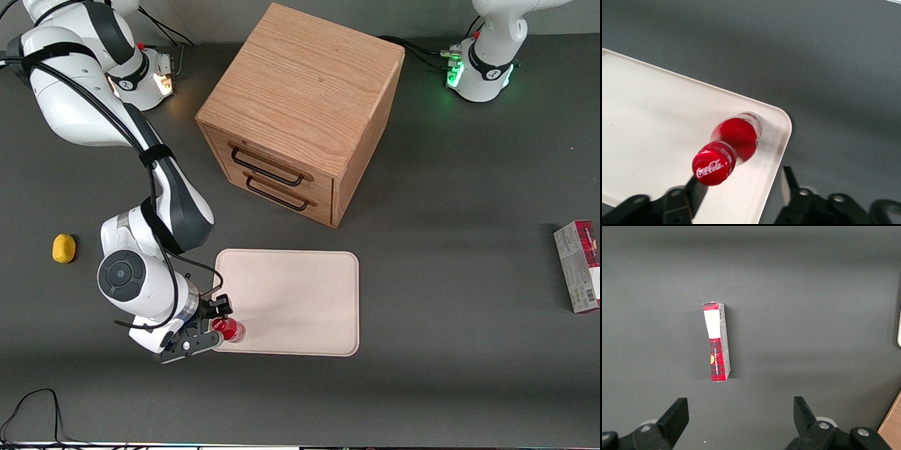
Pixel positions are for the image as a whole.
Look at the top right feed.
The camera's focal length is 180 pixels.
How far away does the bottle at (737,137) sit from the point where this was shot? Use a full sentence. Looking through the camera, the bottle at (737,137) is about 18.4 centimetres away.
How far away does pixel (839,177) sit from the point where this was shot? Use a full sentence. Looking through the camera, pixel (839,177) is about 30.6 centimetres away.
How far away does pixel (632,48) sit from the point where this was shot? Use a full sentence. Looking through the camera, pixel (632,48) is about 31.8 centimetres away.
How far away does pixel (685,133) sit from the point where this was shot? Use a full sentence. Looking through the camera, pixel (685,133) is about 31.9 centimetres away.
